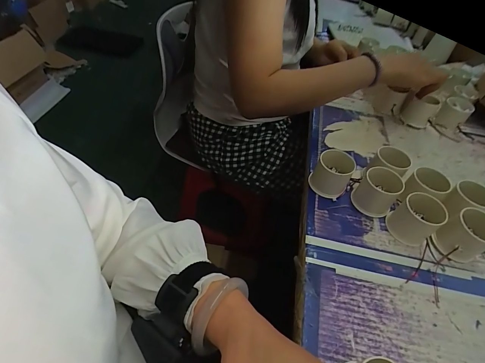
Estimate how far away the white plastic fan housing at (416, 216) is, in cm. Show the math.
Edge pixels: (396, 239), (438, 199)
Real span ≈ 7.7 cm
Apparent span = √((438 - 396)² + (239 - 199)²) = 58 px
Focal length ≈ 280 px
Distance = focal length × real span / apparent span = 280 × 7.7 / 58 = 37.2 cm
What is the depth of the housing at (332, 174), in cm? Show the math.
Edge pixels: (345, 152), (321, 196)
Real span ≈ 7.4 cm
Apparent span = √((345 - 321)² + (196 - 152)²) = 50 px
Distance = focal length × real span / apparent span = 280 × 7.4 / 50 = 41.4 cm
